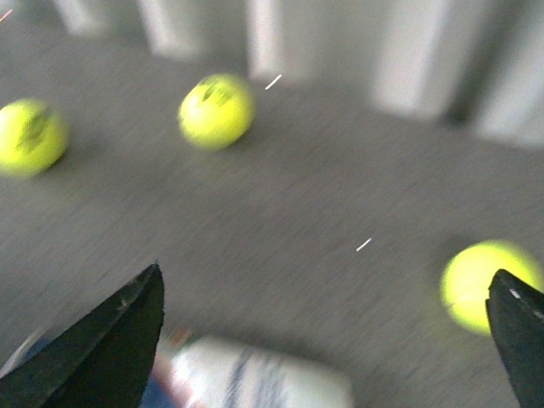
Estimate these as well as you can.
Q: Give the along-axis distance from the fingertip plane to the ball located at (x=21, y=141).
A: Roughly 29.4 cm.
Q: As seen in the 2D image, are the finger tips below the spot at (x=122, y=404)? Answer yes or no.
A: No.
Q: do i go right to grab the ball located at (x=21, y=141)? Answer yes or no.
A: No
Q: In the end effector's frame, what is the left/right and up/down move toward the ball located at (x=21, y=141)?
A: Left 26.7 cm / down 9.5 cm.
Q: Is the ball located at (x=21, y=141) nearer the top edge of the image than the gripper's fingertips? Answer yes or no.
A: Yes.
